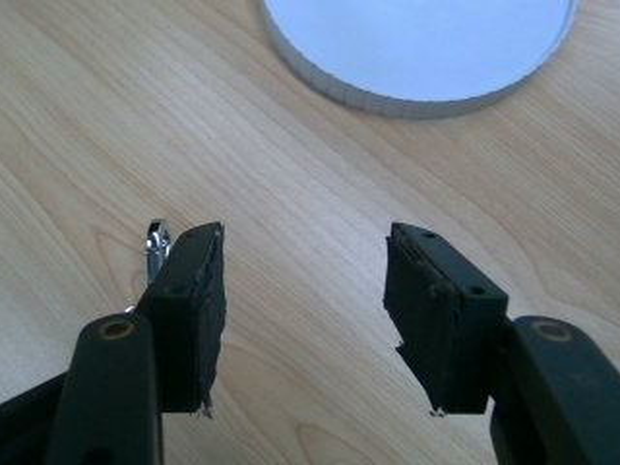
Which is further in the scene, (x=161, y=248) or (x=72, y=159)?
(x=72, y=159)

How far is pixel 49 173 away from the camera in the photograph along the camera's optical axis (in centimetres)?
20.0

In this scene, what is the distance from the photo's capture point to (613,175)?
0.22 m

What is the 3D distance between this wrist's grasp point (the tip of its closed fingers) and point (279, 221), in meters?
0.09

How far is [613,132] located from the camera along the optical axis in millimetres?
227

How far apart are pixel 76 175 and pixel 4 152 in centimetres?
4.2

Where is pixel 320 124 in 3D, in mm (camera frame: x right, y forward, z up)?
(5, 217, 55)

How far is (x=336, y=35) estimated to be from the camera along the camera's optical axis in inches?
8.52

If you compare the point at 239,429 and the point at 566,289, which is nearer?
the point at 239,429

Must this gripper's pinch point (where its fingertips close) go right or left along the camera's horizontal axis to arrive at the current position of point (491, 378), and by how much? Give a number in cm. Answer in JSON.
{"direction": "right", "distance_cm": 3.3}

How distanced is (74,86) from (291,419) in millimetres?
201

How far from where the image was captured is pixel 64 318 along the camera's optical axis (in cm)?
18.2

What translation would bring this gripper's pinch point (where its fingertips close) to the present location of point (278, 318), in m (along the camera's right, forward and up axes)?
(-0.013, 0.077, -0.032)

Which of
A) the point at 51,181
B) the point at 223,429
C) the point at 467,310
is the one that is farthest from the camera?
the point at 51,181

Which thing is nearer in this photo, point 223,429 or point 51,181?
point 223,429

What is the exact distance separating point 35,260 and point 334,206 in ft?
0.47

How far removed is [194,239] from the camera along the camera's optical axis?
9.2 centimetres

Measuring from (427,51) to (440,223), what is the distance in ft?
0.29

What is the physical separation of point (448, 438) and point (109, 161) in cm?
20.2

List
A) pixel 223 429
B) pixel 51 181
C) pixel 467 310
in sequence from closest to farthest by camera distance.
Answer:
pixel 467 310
pixel 223 429
pixel 51 181

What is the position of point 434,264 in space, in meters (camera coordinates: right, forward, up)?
(0.024, 0.085, -0.006)

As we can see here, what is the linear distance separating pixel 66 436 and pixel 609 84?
0.28 metres

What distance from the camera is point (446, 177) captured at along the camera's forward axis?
8.43 inches

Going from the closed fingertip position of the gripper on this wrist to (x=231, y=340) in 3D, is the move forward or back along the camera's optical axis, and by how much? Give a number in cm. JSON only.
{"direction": "forward", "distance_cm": 7.3}

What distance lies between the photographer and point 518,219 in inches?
8.30

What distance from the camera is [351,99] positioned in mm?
217

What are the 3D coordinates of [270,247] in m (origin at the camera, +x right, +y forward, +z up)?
(-0.019, 0.198, -0.007)
